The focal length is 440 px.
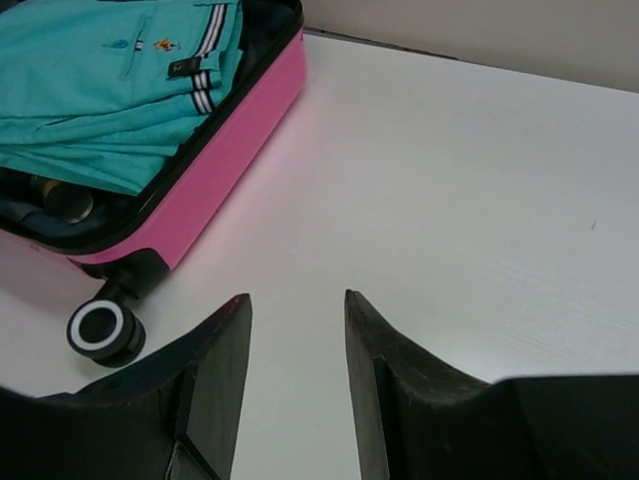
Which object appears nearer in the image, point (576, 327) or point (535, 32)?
point (576, 327)

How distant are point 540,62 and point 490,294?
343 millimetres

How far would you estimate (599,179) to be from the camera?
1.472 ft

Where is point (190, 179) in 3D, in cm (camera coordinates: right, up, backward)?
(-12.0, 5.6, -40.6)

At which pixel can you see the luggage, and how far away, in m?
(234, 121), 0.440 m

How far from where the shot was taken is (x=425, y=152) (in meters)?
0.501

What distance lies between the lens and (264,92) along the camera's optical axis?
0.474 metres

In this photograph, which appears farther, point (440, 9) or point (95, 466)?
point (440, 9)

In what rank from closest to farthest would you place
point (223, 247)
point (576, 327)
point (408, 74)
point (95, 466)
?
point (95, 466), point (576, 327), point (223, 247), point (408, 74)

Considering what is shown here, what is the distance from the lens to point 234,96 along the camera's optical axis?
432mm

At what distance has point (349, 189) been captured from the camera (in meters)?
0.485

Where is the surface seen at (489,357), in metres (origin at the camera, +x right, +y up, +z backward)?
(0.141, -0.098, -0.363)

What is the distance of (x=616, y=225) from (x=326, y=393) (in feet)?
1.037

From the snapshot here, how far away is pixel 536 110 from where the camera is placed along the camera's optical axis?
51.7cm

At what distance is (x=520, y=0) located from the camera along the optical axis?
51.6cm

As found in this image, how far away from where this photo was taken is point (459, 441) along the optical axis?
0.043 metres

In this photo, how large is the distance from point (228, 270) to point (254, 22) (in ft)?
1.048

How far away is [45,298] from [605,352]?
0.538 m
